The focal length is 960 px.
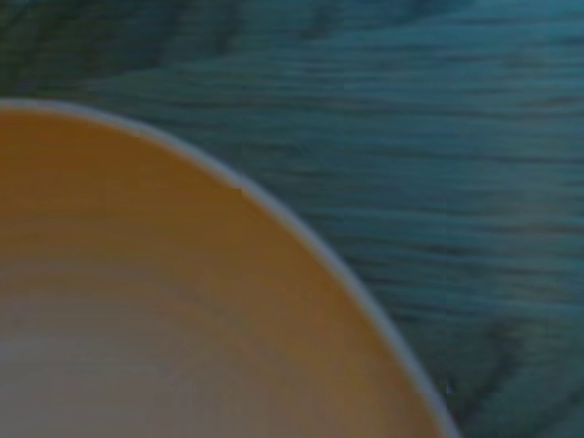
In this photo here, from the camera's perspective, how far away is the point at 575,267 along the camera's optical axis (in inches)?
5.95

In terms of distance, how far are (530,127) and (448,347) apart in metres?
0.038

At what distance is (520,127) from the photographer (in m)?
0.156

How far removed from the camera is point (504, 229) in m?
0.155

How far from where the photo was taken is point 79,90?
18.9 cm

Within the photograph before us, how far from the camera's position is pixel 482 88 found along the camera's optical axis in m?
0.159

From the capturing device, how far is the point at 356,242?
164mm

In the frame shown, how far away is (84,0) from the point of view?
7.46 inches

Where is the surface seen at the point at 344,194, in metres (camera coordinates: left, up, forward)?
(-0.009, 0.004, 0.166)

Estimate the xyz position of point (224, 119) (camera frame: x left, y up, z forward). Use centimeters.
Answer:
(1.2, 1.8, 17.6)

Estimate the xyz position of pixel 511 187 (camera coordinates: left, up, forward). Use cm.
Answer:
(-3.5, 0.5, 15.6)

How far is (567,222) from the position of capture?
15.2 centimetres

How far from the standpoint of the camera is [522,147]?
0.511ft
